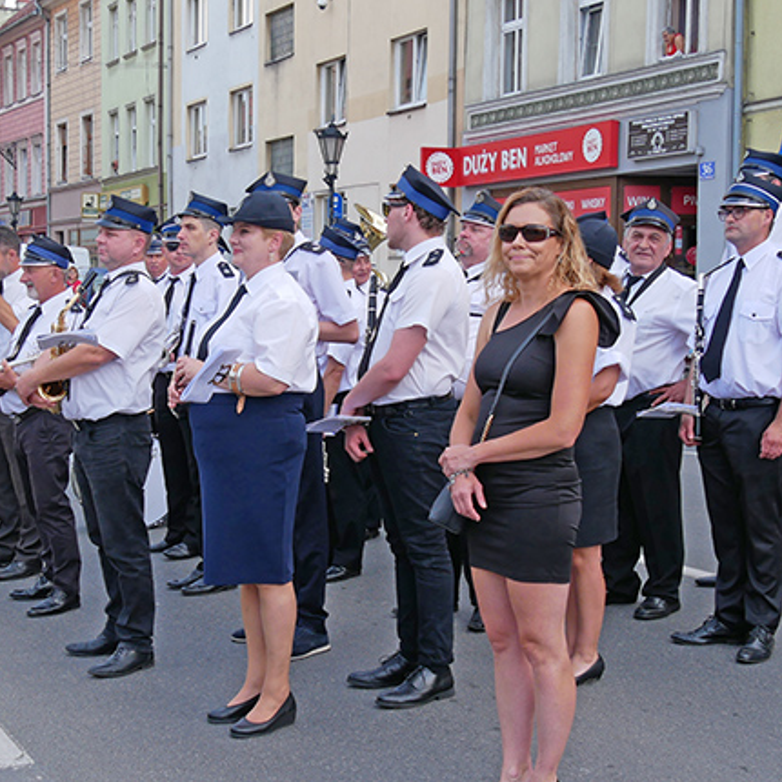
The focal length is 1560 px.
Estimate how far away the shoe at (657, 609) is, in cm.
699.7
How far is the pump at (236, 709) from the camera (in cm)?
525.5
